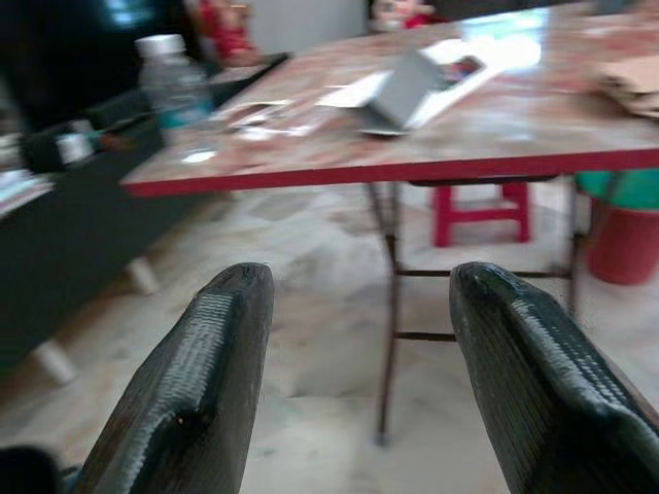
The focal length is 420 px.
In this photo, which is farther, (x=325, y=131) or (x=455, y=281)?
(x=325, y=131)

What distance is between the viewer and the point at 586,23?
2.584 feet

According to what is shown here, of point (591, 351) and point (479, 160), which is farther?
point (479, 160)

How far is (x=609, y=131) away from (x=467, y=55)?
268 millimetres

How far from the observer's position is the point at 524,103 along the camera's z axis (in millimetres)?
451

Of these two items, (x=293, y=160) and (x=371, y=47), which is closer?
(x=293, y=160)

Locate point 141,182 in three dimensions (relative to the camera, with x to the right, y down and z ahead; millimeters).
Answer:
(-211, -68, 458)

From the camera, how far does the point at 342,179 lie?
15.73 inches

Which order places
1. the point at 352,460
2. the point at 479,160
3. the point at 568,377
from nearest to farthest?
the point at 568,377 → the point at 479,160 → the point at 352,460

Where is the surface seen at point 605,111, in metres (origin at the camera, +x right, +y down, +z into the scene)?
(0.258, -0.126, 0.395)

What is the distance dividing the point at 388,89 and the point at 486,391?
395 millimetres

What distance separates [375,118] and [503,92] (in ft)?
0.56

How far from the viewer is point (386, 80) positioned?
429 mm

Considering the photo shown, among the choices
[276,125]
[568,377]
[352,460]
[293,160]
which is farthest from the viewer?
[352,460]

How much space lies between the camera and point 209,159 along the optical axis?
1.574 ft

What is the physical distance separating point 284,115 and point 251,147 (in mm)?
109

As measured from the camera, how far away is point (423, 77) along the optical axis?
1.354 feet

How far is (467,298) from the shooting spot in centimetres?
9.2

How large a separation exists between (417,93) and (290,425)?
2.698ft

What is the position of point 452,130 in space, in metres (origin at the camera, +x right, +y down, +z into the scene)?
(0.121, -0.116, 0.425)

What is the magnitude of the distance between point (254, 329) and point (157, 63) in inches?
17.19

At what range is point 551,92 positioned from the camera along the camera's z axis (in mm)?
467

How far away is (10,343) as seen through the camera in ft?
3.09
